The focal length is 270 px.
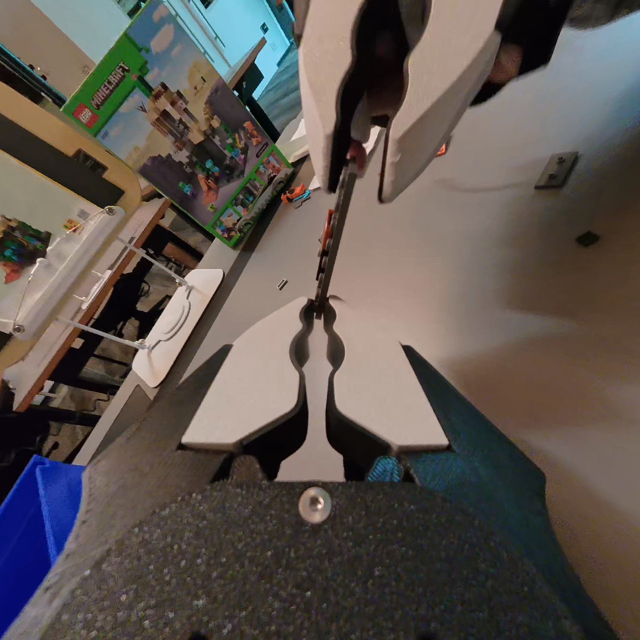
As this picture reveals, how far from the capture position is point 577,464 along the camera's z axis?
132mm

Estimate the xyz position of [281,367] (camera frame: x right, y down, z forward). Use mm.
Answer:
(-12, 15, 85)

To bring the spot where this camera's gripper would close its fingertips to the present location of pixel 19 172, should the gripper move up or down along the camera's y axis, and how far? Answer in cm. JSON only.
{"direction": "up", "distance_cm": 18.2}

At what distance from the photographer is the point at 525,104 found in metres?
0.26

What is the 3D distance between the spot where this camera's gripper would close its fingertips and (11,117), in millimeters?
517

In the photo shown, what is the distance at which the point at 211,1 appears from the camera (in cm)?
399.0

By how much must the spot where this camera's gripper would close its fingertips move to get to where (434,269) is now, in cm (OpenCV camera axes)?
(10.0, -3.5, 8.8)

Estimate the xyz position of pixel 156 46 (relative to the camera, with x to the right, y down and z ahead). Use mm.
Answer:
(-215, -361, 354)

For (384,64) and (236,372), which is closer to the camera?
(236,372)

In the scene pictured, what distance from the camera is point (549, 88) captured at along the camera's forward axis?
25.0cm

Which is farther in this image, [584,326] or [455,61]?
[584,326]

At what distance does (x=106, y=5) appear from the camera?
10.739 feet

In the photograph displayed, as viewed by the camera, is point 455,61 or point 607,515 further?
point 607,515

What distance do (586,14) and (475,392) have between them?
232 mm

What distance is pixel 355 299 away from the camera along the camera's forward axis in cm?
26.8

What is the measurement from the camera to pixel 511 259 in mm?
197

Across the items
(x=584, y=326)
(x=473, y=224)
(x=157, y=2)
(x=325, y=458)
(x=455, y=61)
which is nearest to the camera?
(x=455, y=61)

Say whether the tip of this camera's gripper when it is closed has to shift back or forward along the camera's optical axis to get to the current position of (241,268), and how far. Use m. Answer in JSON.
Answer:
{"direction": "forward", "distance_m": 0.305}

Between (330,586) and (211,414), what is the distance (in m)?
0.04

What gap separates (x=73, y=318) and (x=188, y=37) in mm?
1503

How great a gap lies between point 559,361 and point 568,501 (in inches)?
2.79

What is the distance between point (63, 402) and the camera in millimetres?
3028

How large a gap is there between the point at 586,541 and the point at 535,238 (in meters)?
0.18

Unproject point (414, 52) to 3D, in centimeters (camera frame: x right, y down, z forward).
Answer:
(3.2, -9.0, 9.0)

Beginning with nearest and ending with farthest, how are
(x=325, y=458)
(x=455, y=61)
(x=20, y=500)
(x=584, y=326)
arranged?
1. (x=455, y=61)
2. (x=584, y=326)
3. (x=325, y=458)
4. (x=20, y=500)

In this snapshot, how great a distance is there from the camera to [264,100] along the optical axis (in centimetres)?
436.4
